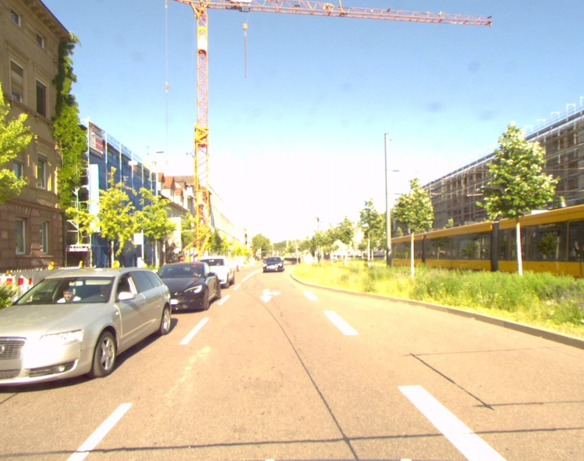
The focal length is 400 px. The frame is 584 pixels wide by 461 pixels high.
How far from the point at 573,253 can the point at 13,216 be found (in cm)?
2445

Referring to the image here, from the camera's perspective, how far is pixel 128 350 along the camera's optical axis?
600cm

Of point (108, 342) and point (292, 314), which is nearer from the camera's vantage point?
point (108, 342)

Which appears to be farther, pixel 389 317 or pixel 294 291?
pixel 294 291

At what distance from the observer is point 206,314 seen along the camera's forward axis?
37.8 ft

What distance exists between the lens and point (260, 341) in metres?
7.72

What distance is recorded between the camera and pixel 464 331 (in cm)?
818

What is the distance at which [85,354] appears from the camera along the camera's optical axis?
15.5ft

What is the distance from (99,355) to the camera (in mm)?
5079

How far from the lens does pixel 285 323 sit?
966 cm

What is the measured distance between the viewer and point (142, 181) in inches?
1327

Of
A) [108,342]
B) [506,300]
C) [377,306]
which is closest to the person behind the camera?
[108,342]

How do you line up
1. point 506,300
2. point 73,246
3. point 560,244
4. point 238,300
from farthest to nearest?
point 73,246, point 560,244, point 238,300, point 506,300

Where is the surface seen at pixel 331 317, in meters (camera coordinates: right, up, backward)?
(0.97, -2.27, -10.34)

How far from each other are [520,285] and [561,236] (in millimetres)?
7030

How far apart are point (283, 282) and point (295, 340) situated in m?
15.5

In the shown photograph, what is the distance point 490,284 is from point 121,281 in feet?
32.7

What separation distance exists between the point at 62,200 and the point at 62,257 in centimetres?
331

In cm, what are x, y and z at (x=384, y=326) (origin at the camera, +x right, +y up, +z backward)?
(201, -214, -897)

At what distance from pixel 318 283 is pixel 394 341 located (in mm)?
12350

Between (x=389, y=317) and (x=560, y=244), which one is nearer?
(x=389, y=317)

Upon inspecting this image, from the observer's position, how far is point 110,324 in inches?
213

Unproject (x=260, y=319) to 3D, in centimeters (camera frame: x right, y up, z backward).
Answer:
(-89, -234, -1045)
